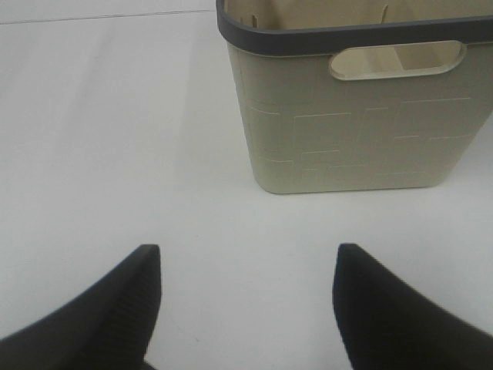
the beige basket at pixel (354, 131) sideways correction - 9.6 centimetres right
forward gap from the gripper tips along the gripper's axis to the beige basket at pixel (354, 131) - 21.6 centimetres
